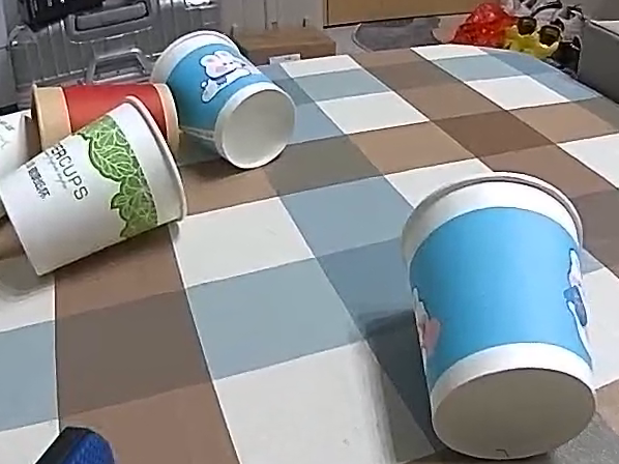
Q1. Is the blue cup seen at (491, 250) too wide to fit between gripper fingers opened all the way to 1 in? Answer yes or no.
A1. Yes.

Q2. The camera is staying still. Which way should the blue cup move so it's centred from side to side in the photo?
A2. Left.

